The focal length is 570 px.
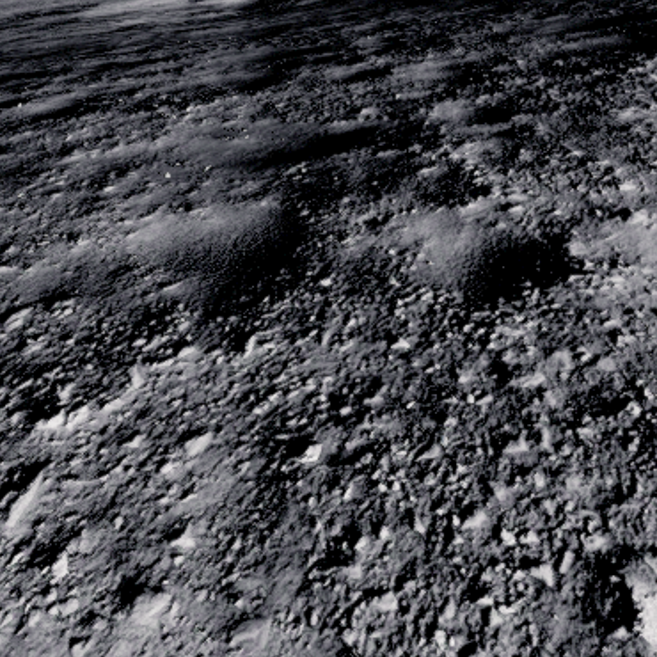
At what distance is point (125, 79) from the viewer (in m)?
6.58

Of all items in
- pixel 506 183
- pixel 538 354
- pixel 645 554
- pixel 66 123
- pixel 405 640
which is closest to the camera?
pixel 405 640

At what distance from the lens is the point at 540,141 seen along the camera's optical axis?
396 centimetres

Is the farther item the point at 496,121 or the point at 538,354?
the point at 496,121

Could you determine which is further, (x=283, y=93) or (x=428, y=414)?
(x=283, y=93)

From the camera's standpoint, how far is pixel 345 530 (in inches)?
65.1

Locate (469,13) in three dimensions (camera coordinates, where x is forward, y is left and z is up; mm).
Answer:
(9772, -2456, 5531)

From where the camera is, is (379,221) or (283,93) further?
(283,93)

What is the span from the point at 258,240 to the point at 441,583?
1.84 metres

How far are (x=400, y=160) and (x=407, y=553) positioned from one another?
8.98ft

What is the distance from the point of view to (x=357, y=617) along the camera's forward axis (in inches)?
58.3

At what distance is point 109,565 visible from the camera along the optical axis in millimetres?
1540

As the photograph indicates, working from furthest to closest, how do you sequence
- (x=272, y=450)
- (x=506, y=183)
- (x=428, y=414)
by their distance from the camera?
(x=506, y=183) → (x=428, y=414) → (x=272, y=450)

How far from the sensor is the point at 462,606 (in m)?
1.52

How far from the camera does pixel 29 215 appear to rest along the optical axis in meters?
3.19

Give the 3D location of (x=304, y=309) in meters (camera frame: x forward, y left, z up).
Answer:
(2.44, 0.11, 0.09)

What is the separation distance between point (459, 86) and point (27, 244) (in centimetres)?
420

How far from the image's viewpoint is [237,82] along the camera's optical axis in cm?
607

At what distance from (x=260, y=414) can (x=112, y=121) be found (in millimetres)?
4088

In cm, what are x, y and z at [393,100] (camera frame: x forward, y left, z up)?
(505, -58, 207)

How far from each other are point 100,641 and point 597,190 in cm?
312

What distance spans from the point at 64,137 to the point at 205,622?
4.36m

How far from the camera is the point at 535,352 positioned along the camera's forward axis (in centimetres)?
223
